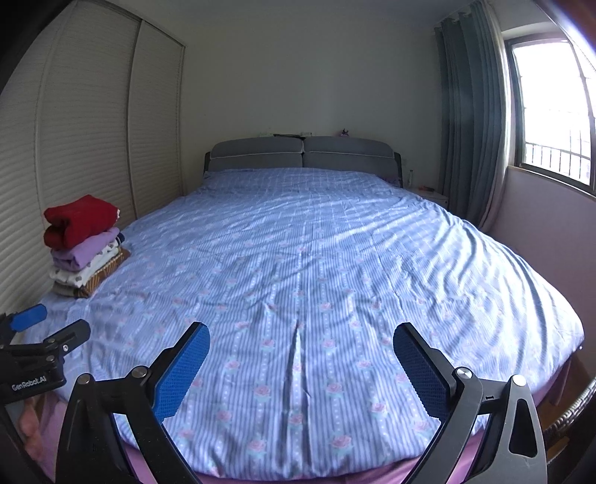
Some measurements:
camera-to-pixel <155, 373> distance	6.1 cm
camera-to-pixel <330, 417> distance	21.5 cm
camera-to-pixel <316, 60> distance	174.0 cm
